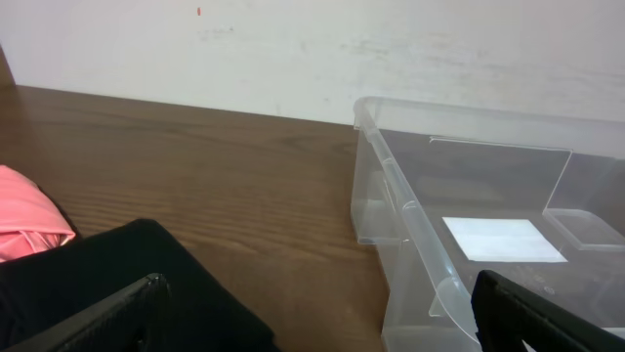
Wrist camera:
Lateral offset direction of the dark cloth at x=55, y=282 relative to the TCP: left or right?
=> left
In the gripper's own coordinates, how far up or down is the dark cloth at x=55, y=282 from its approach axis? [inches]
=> 3.2 inches down
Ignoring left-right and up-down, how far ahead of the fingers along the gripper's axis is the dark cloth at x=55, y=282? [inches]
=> 3.3 inches
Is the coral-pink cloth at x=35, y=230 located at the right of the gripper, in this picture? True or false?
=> false
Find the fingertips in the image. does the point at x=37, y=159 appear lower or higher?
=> higher
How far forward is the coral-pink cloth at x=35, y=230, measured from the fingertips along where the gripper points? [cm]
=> 14.8 centimeters
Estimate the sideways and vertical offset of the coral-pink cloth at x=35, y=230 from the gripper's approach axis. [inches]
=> 9.3 inches to the left and 3.4 inches down
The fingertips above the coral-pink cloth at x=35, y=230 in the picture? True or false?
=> false
